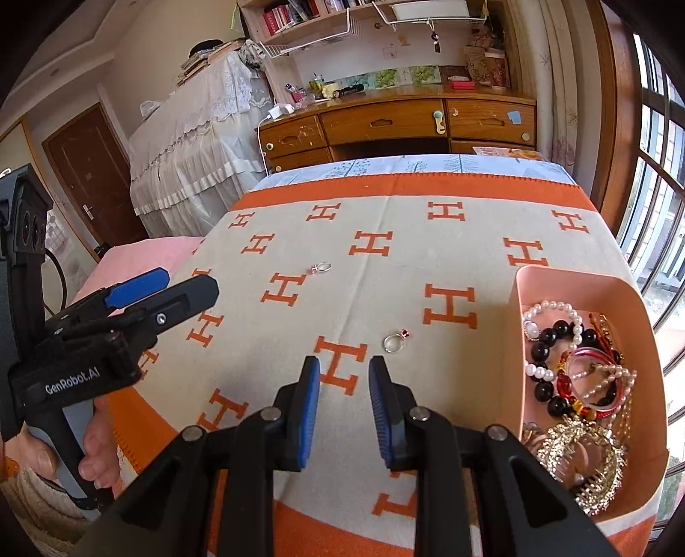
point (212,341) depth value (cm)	26.0
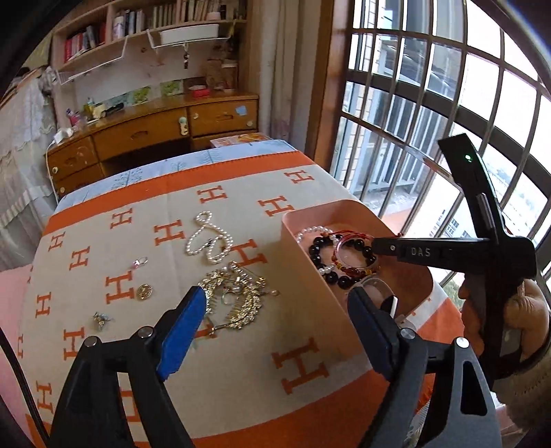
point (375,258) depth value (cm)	25.4
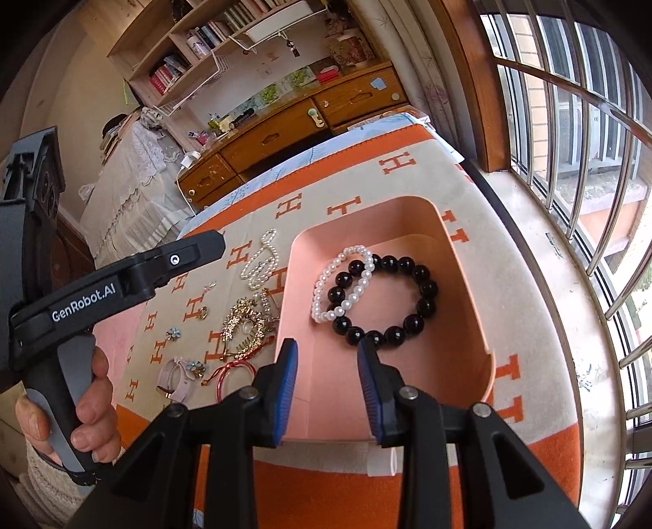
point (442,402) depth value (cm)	13.2
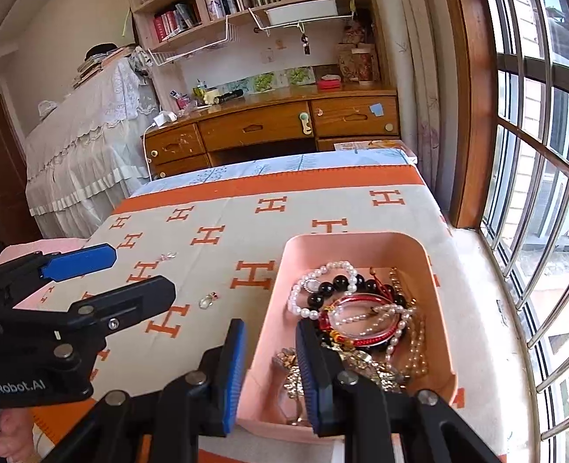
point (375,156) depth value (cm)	50.4
